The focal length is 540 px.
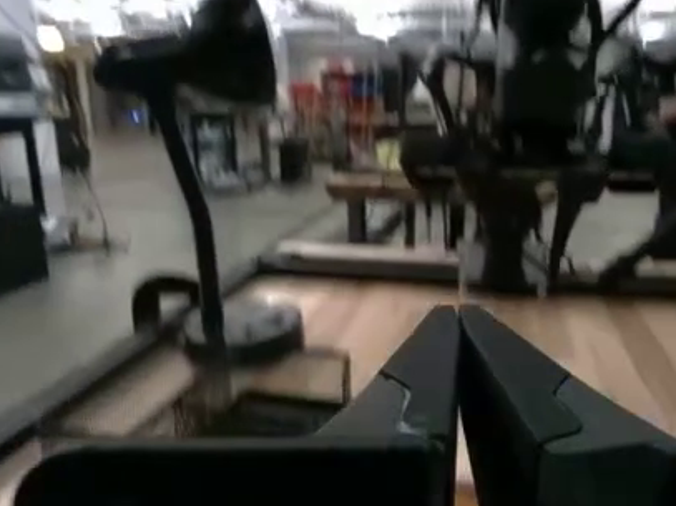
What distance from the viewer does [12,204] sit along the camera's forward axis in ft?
11.545

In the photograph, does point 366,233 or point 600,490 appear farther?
point 366,233

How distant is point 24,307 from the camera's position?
3.246m

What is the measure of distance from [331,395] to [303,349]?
124 mm

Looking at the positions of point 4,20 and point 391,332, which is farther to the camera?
point 4,20

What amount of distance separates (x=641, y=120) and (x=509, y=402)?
13.55 inches

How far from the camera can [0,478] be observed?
16.54 inches

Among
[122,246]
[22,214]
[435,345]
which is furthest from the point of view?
[122,246]

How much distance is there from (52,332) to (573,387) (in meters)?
3.187

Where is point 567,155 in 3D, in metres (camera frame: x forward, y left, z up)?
(0.353, -0.159, 0.068)

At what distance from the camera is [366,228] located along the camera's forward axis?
191.5 cm

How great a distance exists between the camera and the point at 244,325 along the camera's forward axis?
23.32 inches

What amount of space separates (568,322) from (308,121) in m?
4.509

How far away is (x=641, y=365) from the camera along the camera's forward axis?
51.3cm

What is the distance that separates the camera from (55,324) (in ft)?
9.875

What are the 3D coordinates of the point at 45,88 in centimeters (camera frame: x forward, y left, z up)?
(427.0, 213.2, 121.7)

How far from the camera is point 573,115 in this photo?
339 millimetres

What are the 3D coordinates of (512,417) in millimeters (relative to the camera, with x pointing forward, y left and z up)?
(66, -22, -21)

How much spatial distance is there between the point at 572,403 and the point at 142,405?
0.487 meters

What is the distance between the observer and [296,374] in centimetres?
53.0

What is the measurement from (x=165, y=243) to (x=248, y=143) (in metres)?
1.449

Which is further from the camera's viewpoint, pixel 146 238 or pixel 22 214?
pixel 146 238

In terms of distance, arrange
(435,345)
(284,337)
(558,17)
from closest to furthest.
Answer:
(435,345), (558,17), (284,337)
